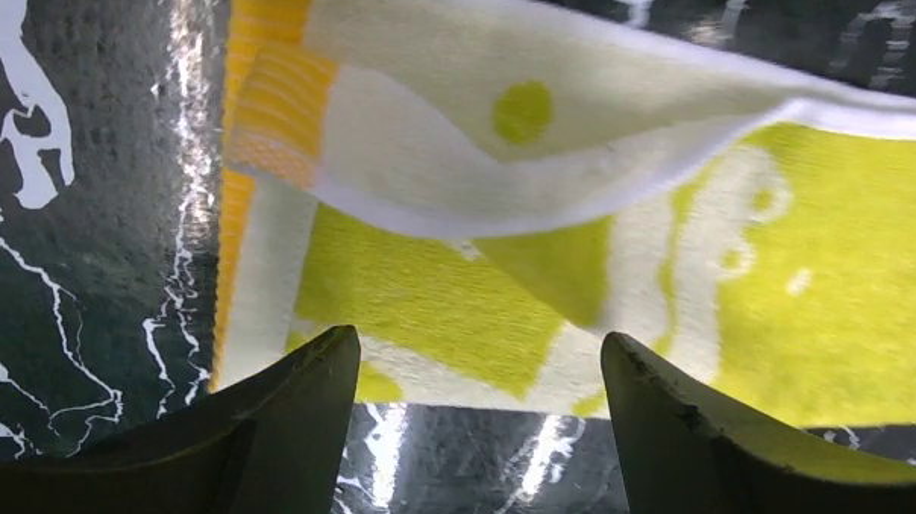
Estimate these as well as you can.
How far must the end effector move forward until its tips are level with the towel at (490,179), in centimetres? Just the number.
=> 2.9
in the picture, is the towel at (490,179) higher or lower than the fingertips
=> higher
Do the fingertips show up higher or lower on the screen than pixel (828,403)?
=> higher
